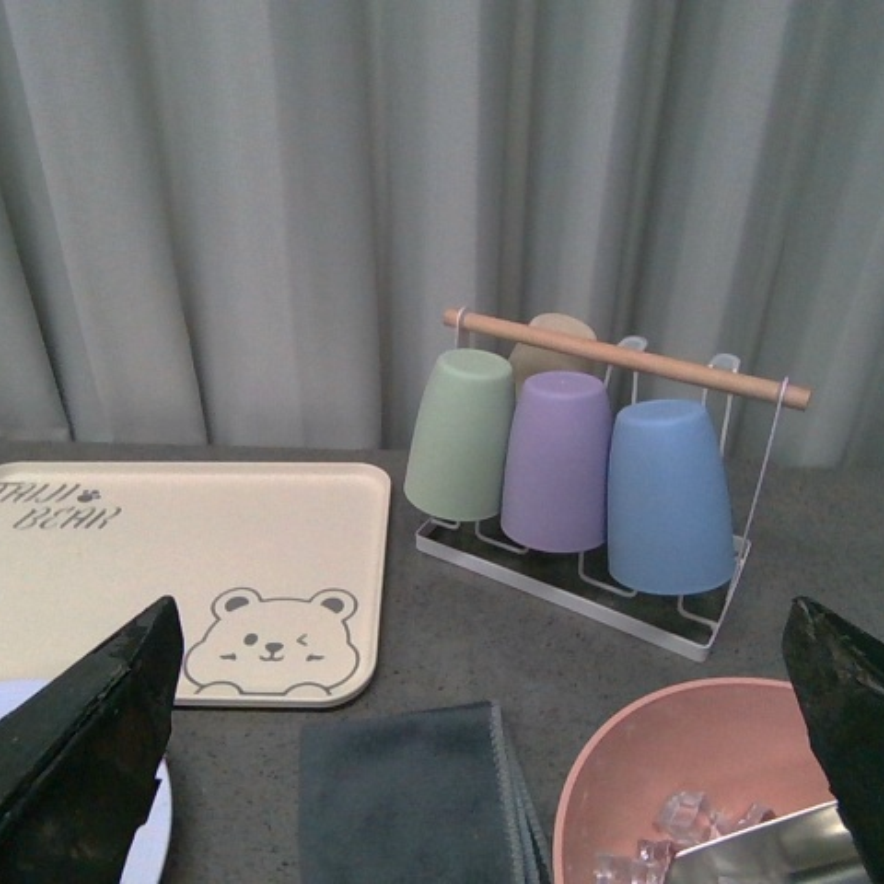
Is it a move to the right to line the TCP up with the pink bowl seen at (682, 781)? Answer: Yes
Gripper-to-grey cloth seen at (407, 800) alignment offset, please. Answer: 8 millimeters to the left; 278 millimeters down
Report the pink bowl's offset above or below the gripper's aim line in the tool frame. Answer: 240 millimeters down
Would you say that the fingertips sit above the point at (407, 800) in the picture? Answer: Yes
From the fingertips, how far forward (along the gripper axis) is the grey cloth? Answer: 162 millimeters
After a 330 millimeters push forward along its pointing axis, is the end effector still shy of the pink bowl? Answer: No
